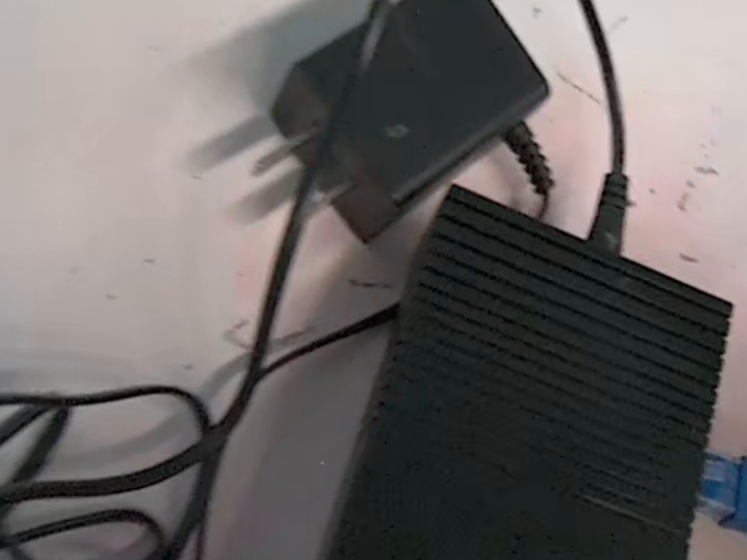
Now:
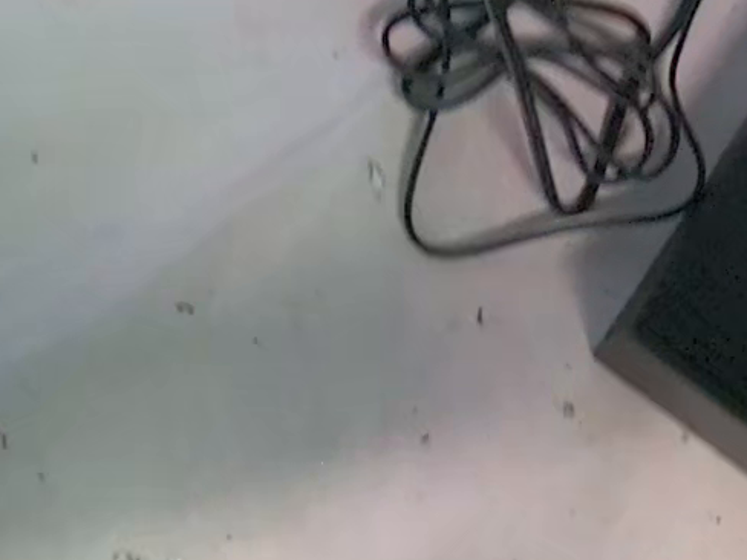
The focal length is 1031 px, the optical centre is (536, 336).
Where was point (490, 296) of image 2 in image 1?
out of view
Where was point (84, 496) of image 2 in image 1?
out of view
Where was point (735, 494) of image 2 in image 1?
out of view
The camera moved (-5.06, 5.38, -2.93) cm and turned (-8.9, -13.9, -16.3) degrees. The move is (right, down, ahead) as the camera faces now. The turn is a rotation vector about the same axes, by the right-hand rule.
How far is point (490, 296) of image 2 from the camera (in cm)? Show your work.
In image 1: out of view, so can't triangulate
Depth by eye: about 22.5 cm
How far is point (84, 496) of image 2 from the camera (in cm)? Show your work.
In image 1: out of view, so can't triangulate
Depth by eye: about 20.6 cm
